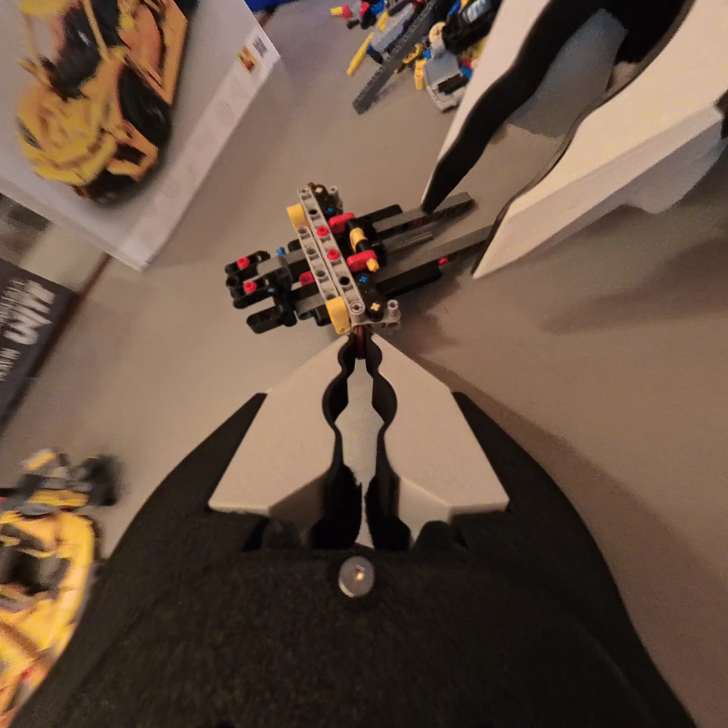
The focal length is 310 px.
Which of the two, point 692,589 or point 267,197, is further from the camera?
point 267,197

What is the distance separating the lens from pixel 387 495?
7.7cm

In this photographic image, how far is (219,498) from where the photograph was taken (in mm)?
65

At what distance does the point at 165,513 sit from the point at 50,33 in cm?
32.8

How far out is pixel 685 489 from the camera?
0.113 metres

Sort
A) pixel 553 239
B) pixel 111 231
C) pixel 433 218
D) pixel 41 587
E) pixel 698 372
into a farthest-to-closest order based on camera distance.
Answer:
1. pixel 111 231
2. pixel 41 587
3. pixel 433 218
4. pixel 698 372
5. pixel 553 239

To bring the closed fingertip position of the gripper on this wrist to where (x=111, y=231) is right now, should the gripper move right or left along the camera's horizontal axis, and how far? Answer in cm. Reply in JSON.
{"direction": "left", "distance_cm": 21.2}

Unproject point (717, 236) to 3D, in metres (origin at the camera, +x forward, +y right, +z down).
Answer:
(0.135, 0.156, -0.057)

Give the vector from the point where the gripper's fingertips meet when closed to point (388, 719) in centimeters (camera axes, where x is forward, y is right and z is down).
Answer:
(-11.6, 0.3, 5.7)

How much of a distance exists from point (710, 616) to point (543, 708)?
0.394ft

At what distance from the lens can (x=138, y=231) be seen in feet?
0.887

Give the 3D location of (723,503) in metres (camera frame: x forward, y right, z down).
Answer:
(0.109, 0.128, 0.050)

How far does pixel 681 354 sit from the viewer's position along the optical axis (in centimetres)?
12.6

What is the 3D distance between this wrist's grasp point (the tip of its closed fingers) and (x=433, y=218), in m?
0.087

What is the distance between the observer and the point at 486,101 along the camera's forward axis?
0.106m

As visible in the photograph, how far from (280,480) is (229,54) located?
0.401 meters

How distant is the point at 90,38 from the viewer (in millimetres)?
216

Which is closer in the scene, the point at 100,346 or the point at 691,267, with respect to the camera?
the point at 691,267

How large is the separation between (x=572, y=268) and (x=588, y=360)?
4.9 centimetres

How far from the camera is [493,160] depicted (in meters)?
0.189

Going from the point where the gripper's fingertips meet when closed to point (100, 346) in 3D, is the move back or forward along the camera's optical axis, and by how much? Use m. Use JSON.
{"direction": "forward", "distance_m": 0.122}

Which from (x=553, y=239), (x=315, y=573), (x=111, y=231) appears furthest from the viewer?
(x=111, y=231)

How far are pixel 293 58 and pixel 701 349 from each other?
413mm

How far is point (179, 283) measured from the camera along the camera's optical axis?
0.858 feet

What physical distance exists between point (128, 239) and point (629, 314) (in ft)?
1.183

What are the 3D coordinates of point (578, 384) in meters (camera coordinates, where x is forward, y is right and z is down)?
(0.136, 0.096, 0.009)

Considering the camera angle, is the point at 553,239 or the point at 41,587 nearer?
the point at 553,239
